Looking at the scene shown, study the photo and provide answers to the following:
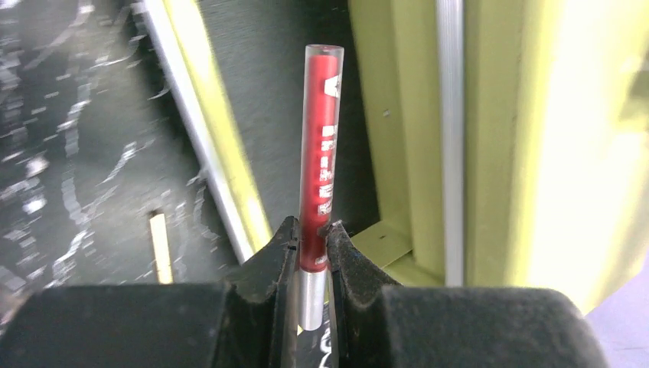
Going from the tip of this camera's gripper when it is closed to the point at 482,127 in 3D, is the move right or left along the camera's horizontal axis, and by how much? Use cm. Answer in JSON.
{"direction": "right", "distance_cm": 8.1}

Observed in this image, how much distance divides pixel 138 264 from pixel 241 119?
0.123 m

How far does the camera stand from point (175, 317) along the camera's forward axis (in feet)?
0.104

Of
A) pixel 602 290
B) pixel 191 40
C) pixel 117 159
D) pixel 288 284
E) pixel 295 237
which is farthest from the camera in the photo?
pixel 602 290

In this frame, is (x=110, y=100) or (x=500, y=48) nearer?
(x=500, y=48)

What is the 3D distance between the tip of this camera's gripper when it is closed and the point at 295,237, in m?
0.032

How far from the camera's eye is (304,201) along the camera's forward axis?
133 millimetres

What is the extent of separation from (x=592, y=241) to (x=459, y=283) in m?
0.080

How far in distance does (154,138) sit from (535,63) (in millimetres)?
209

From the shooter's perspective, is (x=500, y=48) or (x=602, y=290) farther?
(x=602, y=290)

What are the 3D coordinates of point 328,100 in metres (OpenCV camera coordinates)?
(0.004, -0.030, 0.115)

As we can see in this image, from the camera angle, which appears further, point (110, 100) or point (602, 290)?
point (602, 290)

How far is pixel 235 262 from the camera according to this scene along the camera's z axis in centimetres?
27.2

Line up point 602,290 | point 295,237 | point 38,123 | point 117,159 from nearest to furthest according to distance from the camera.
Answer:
point 295,237, point 38,123, point 117,159, point 602,290

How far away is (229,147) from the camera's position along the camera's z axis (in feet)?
0.560

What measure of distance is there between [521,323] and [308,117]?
9.9 centimetres

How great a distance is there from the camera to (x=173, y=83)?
0.679 ft

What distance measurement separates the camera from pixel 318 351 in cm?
36.6

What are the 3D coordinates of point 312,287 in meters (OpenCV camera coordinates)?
(-0.003, 0.044, 0.146)

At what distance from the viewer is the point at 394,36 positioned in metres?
0.206

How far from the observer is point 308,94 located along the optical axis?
0.383ft

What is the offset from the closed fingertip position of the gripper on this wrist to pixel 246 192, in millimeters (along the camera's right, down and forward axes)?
(-38, -15, 34)

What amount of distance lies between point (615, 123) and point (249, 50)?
8.25 inches

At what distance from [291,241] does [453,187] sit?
0.378ft

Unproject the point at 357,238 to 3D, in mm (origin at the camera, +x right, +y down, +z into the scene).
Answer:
(36, 49, 313)

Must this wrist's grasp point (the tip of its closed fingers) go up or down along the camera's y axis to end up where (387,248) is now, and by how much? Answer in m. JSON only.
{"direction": "down", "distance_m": 0.036}

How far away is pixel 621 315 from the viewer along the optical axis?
51.0 centimetres
